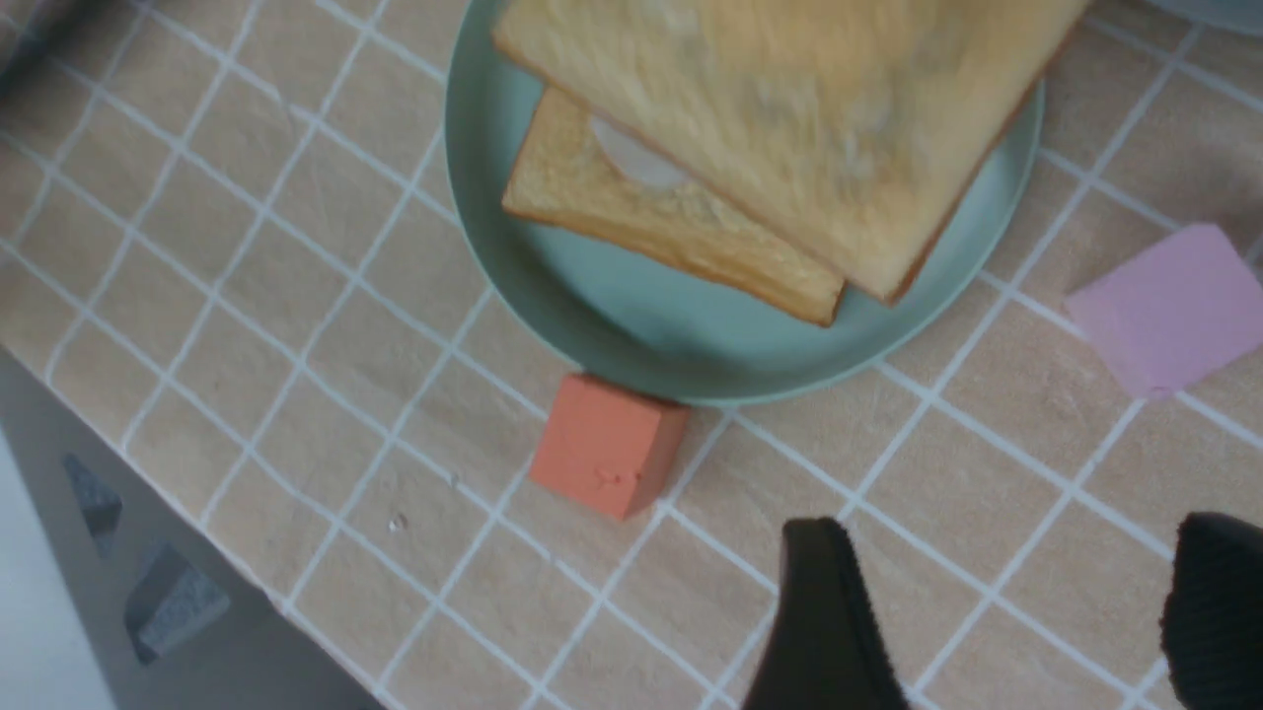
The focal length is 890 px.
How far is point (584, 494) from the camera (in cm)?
27.1
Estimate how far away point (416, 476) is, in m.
0.32
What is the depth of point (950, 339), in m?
0.28
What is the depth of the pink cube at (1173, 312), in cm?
22.6
